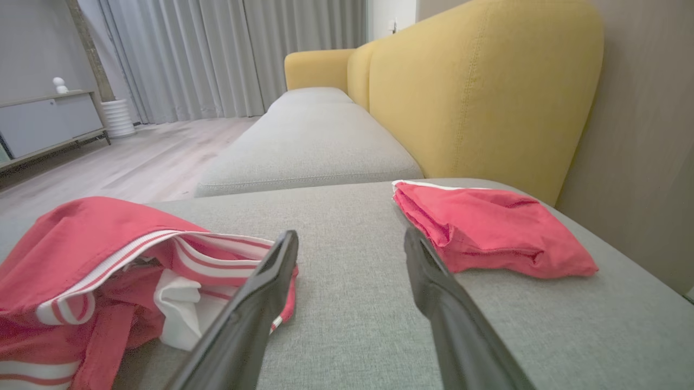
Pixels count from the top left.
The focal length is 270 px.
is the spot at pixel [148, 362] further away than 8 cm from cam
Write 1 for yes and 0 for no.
1
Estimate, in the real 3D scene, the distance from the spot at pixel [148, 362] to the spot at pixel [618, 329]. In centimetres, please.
approximately 35.4 cm
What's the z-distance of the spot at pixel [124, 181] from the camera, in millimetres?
approximately 1620 mm
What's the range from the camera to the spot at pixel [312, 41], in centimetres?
approximately 328.4 cm
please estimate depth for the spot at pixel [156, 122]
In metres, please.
approximately 3.506 m
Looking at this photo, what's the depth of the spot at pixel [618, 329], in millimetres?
approximately 198 mm
